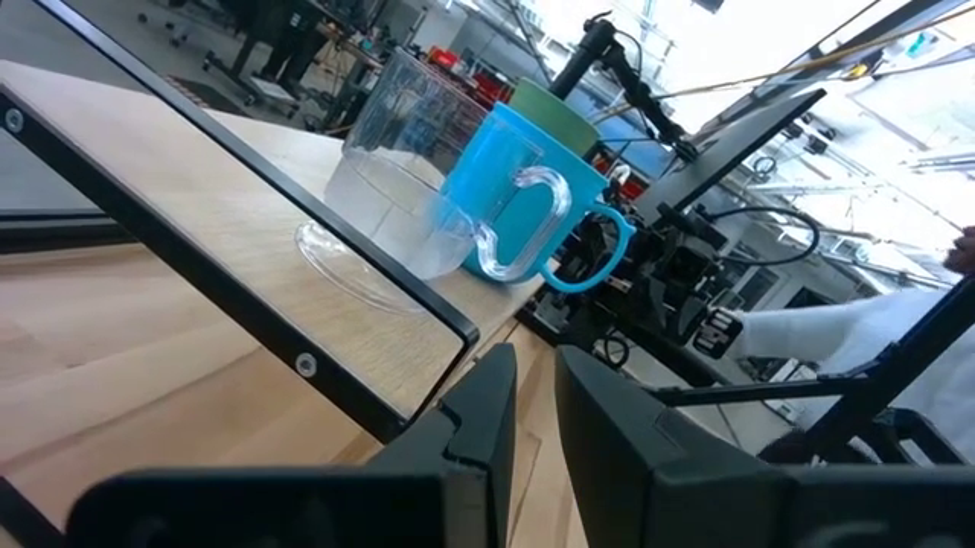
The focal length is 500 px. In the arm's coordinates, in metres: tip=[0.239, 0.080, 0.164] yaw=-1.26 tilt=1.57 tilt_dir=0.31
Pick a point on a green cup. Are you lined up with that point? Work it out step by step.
Green cup: at (533, 101)
Going straight down, the gripper lands: below the image
Offset right in the image ≈ -0.012 m
Offset up in the image ≈ 0.321 m
Image right, in the arm's axes = (cos(yaw), sin(yaw)) = (cos(-1.26), sin(-1.26)) = (0.306, -0.952)
Image up, in the arm's axes = (-sin(yaw), cos(yaw)) = (0.952, 0.306)
Move = offset right · image right + offset up · image up = -0.012 · (0.306, -0.952) + 0.321 · (0.952, 0.306) = (0.302, 0.110) m
New position = tip + move = (0.239, 0.080) + (0.302, 0.110) = (0.541, 0.190) m
Distance to move = √(0.302² + 0.110²) = 0.321 m
Lined up (within 0.02 m)? 0.321 ≥ 0.02, so no
